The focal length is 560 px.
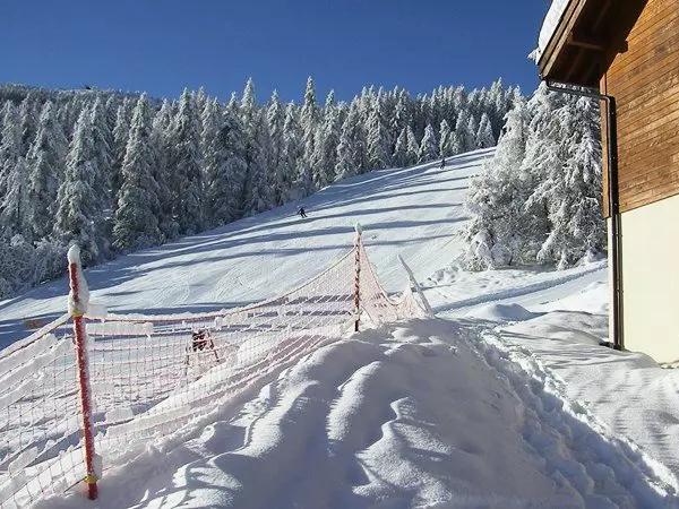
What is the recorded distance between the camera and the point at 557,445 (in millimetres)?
4716

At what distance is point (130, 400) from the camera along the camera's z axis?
295 inches

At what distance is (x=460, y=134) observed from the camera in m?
76.2

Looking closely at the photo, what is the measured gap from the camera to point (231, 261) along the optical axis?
30.7 meters

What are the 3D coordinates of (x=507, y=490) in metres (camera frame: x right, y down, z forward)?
(1.13, 1.59, 3.67)

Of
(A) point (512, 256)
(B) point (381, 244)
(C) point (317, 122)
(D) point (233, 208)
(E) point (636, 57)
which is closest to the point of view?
(E) point (636, 57)

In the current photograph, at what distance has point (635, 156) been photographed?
28.0 feet

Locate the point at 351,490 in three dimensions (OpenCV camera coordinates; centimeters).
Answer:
(8, 149, 351)

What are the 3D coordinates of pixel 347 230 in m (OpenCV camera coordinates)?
(0.57, -1.53, 34.99)

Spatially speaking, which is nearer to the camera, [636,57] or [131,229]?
[636,57]

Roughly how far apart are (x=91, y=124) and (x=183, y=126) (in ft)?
25.5

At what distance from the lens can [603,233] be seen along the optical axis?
20394mm

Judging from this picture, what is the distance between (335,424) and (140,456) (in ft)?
4.69

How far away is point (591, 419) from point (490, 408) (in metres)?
1.02

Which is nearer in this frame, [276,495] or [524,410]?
[276,495]

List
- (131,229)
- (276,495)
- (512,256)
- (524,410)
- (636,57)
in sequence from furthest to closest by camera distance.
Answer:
(131,229)
(512,256)
(636,57)
(524,410)
(276,495)

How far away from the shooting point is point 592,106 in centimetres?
2005

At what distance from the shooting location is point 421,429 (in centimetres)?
432

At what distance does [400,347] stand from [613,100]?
5.95 m

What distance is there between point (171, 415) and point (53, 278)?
115 feet

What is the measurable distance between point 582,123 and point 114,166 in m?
41.7

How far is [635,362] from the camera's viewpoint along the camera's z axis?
749cm
